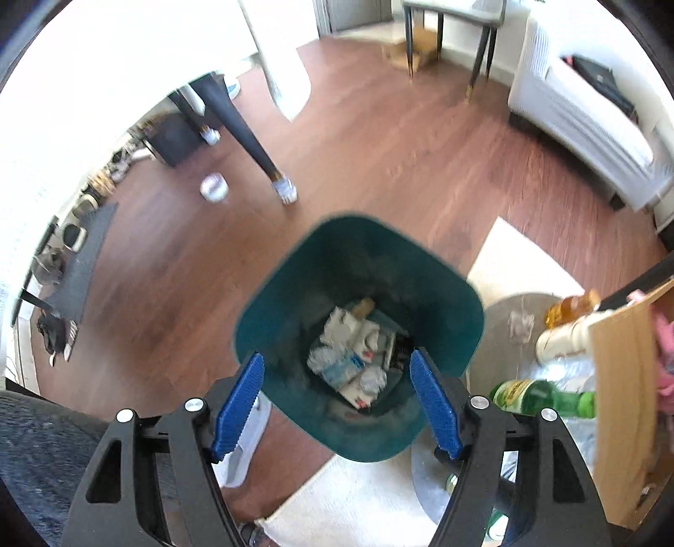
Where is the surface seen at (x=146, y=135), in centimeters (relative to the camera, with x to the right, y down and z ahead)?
(-69.4, -54.3, 63.4)

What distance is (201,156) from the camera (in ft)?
2.67

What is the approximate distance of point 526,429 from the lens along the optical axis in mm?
57

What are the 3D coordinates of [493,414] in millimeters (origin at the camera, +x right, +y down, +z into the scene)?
(49, 41, 62)

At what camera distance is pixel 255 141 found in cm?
47.9

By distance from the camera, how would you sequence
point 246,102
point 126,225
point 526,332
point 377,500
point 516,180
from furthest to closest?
point 246,102, point 126,225, point 516,180, point 377,500, point 526,332

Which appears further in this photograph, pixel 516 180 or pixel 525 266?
pixel 516 180

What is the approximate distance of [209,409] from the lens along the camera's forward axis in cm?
7.0

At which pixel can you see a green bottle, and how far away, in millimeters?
[544, 398], 214 millimeters

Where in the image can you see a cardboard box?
(624,400)

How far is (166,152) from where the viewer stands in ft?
2.44

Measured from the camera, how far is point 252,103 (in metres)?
0.92

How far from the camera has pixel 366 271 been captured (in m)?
0.40

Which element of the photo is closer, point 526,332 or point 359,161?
point 526,332

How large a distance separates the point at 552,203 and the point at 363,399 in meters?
0.81

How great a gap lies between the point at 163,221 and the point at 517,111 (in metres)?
1.33

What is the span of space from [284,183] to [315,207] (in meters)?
0.10

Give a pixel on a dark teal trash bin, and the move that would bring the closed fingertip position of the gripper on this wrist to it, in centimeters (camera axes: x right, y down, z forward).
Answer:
[295,290], offset (-5.5, -2.7, 21.1)

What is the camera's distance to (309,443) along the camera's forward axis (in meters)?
0.45

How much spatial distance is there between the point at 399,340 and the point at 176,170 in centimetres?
100.0
